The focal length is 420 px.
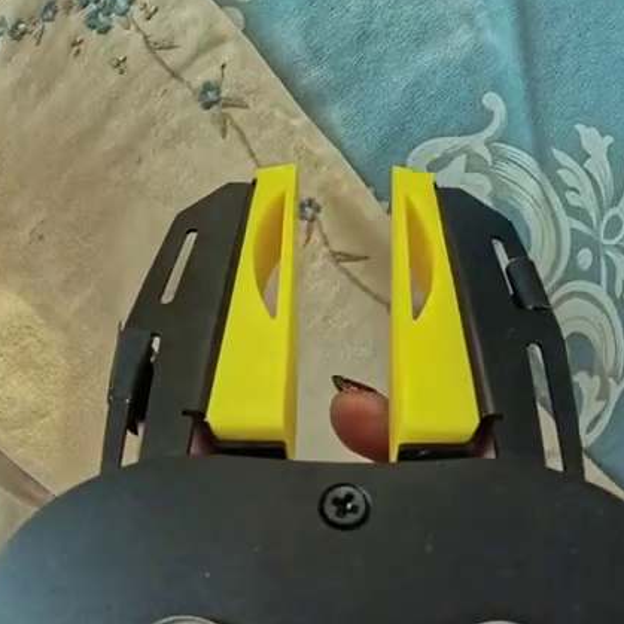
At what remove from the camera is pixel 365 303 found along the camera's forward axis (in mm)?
207

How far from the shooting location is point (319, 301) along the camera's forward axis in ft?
0.68

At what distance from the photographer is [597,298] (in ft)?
0.70

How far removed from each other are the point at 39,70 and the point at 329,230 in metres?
0.18

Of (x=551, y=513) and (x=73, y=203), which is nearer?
(x=551, y=513)

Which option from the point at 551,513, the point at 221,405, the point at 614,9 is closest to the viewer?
the point at 551,513

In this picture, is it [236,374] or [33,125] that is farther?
[33,125]

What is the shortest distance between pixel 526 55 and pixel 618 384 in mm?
212

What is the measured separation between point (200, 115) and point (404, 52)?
0.352 ft

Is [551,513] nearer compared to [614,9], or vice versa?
[551,513]

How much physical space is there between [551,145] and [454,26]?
0.277ft

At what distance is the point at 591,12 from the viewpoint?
0.17 meters

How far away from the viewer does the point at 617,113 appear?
182 mm

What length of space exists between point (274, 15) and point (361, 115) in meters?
0.07

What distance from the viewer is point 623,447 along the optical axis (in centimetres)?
24.1

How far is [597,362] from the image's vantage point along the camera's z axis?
0.731 feet

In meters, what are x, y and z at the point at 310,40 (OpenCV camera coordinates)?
(-0.003, -0.130, 0.174)

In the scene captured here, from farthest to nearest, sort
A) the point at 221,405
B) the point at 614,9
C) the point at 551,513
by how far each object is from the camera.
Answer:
the point at 614,9 → the point at 221,405 → the point at 551,513

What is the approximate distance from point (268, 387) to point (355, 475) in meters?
0.02

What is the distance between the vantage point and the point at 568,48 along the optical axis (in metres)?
0.17

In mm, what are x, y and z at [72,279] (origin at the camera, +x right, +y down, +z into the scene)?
(-120, -10, 194)

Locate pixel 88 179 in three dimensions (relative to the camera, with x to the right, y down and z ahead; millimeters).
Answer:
(-112, -58, 183)

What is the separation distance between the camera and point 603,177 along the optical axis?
0.19 metres
